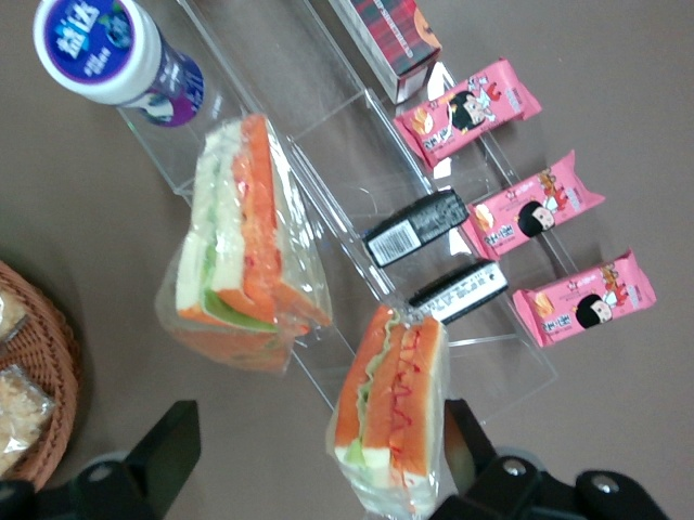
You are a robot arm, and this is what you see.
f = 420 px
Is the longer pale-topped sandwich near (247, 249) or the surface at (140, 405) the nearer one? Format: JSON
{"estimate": "longer pale-topped sandwich near (247, 249)"}
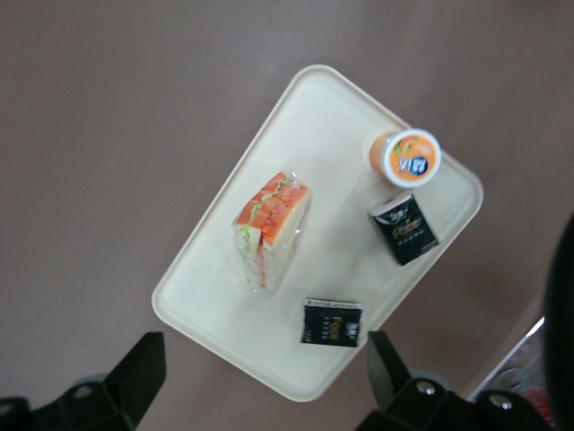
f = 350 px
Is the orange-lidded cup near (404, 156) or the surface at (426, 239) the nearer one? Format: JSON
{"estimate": "orange-lidded cup near (404, 156)"}
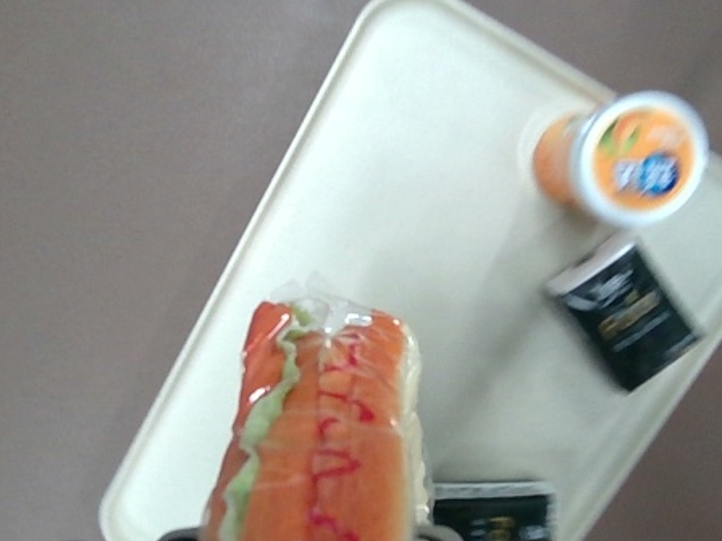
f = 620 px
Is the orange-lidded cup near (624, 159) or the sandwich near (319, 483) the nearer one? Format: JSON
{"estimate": "sandwich"}
